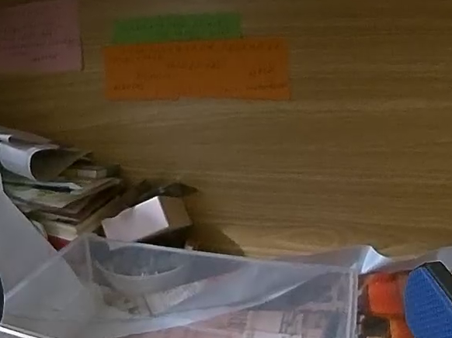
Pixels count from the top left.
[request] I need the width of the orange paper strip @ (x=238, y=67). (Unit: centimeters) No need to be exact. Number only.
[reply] 6
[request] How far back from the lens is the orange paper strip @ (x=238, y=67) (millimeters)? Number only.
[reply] 479
